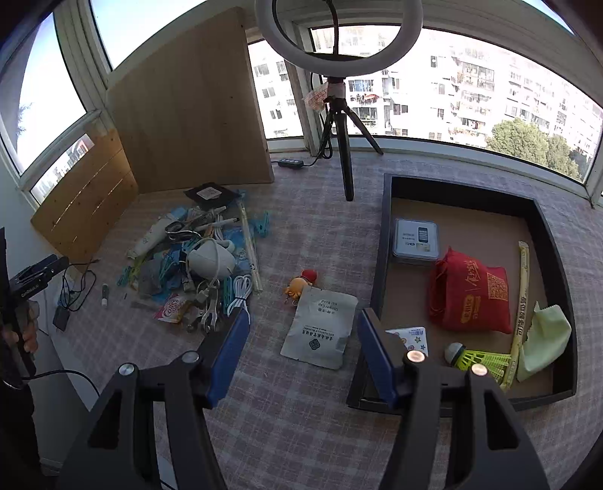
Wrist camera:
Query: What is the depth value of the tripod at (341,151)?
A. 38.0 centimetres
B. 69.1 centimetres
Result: A. 38.0 centimetres
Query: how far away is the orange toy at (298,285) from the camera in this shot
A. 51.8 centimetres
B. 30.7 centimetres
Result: B. 30.7 centimetres
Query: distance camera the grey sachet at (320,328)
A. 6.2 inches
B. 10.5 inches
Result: B. 10.5 inches
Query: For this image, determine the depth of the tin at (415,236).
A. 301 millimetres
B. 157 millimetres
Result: A. 301 millimetres
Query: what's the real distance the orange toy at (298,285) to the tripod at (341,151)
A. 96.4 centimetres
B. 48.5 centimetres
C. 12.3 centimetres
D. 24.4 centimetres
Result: D. 24.4 centimetres
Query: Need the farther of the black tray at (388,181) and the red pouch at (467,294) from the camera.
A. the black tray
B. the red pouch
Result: A. the black tray
